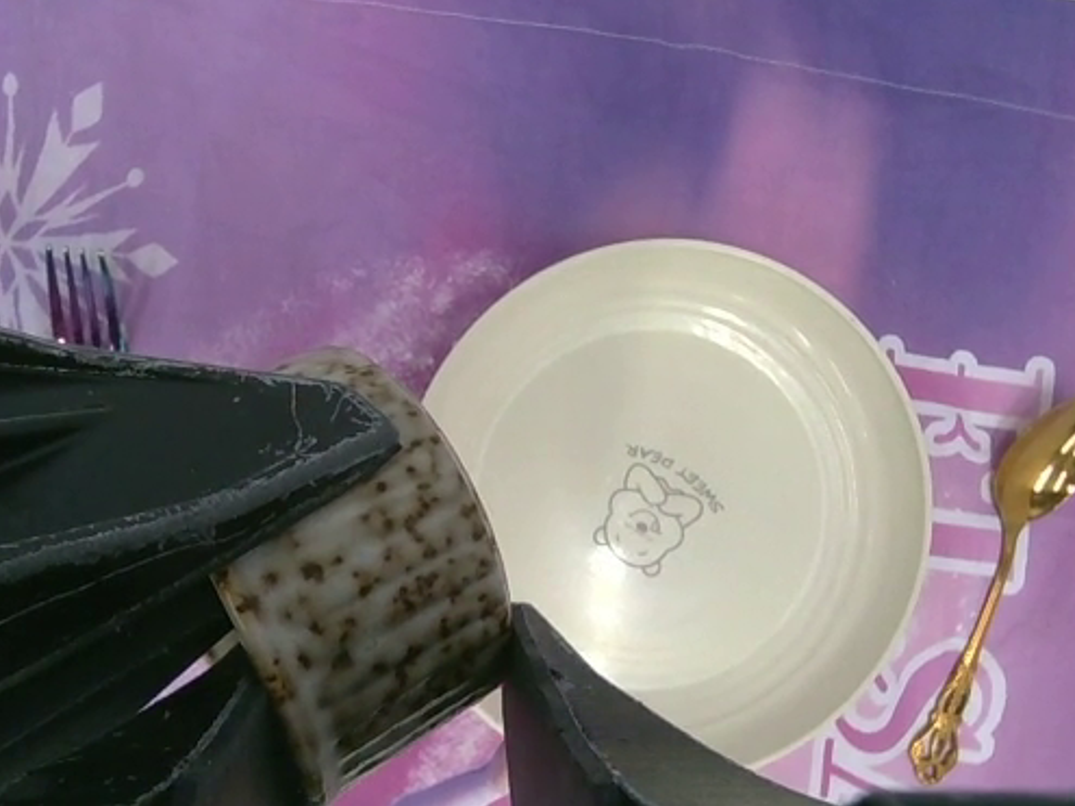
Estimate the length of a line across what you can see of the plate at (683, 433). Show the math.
True span ≈ 19.3 cm
Edge pixels: (502, 298), (896, 640)
Span in pixels = √((896 − 502)² + (640 − 298)²) = 522 px
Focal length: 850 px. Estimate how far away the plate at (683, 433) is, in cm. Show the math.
Depth = focal length × true span ÷ span in pixels = 850 × 19.3 ÷ 522 = 31.4 cm
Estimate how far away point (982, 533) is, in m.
0.337
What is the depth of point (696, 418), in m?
0.326
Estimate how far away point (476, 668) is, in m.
0.127
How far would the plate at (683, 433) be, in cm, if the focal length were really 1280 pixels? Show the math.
Depth = focal length × true span ÷ span in pixels = 1280 × 19.3 ÷ 522 = 47.3 cm
